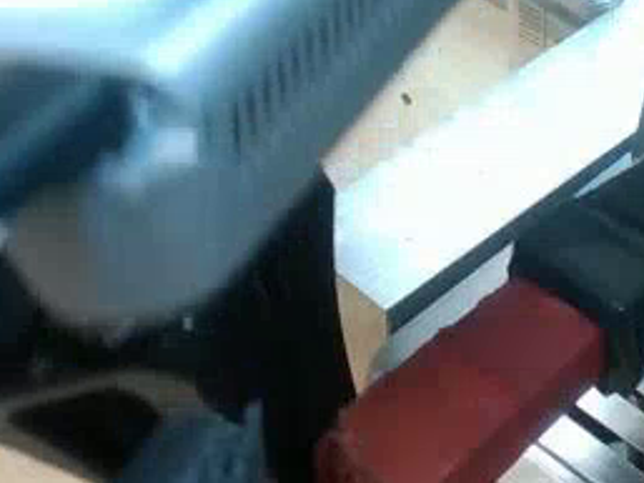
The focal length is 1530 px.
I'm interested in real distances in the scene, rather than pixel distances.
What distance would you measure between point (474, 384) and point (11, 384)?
71 mm

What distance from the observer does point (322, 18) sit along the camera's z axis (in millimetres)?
166

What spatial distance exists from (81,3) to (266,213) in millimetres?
34

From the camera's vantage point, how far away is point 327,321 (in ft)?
0.82

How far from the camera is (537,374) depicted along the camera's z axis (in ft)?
0.80

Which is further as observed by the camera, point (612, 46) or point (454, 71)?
point (454, 71)

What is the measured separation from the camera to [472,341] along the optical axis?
0.25 metres

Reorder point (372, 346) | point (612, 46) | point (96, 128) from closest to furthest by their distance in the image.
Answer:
point (96, 128), point (372, 346), point (612, 46)

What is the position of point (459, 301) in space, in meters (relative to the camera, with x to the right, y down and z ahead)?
(0.041, 0.018, 0.450)

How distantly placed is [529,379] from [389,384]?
0.02m

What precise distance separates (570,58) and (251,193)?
14.94 inches

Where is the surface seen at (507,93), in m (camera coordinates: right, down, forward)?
(0.063, -0.051, 0.520)

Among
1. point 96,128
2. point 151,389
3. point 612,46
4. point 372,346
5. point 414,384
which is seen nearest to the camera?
point 96,128

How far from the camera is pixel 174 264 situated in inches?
6.59

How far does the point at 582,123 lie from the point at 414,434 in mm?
287

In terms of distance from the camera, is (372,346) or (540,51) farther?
(540,51)

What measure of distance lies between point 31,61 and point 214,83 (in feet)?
0.06

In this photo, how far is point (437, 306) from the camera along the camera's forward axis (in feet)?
1.48

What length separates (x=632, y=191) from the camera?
0.27m

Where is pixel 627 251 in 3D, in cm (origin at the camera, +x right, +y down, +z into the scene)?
(5.1, 0.2, 25.5)

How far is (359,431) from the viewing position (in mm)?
238

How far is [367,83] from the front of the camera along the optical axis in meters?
0.18
